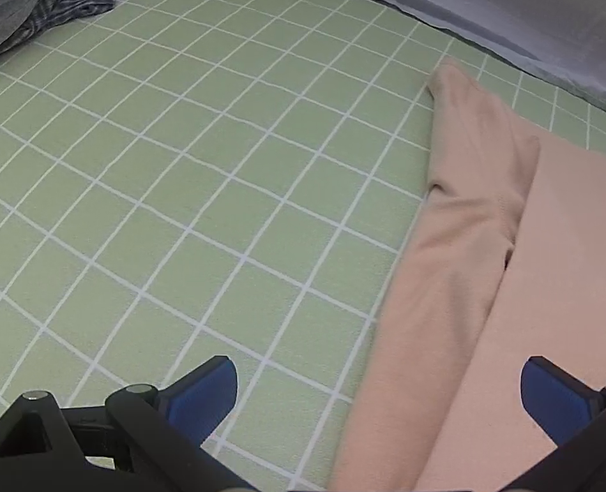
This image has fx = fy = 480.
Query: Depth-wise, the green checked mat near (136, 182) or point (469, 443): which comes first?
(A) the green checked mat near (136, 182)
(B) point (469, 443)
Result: B
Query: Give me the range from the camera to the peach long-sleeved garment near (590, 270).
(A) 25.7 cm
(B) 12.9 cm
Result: A
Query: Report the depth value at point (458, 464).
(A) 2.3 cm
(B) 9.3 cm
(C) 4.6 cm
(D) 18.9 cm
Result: D
